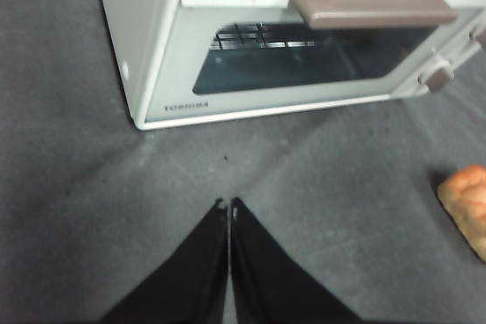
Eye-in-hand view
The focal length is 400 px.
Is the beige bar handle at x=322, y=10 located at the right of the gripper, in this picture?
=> Yes
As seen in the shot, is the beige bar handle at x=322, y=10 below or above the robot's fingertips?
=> Above
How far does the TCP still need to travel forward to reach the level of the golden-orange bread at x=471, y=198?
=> 24.6 cm
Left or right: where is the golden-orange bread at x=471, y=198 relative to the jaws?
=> Right
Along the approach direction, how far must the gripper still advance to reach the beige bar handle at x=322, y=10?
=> 14.5 cm
